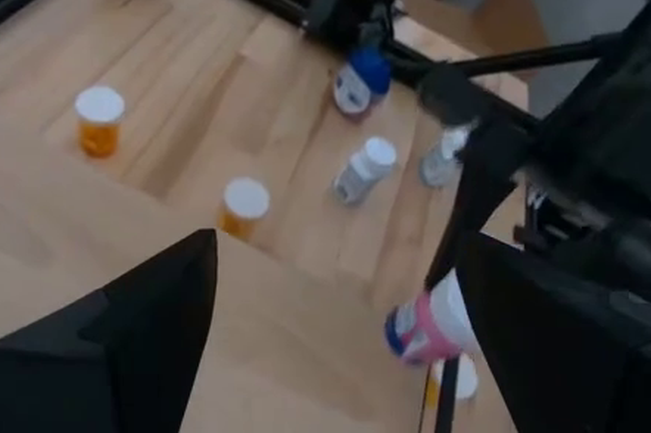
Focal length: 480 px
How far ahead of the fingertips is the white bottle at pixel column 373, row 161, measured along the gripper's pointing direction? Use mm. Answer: 410 mm
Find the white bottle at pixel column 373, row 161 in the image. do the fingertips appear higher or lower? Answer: lower
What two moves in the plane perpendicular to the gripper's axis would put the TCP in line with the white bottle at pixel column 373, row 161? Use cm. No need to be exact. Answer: right by 7 cm, down by 12 cm
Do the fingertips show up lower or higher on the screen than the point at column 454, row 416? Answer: higher
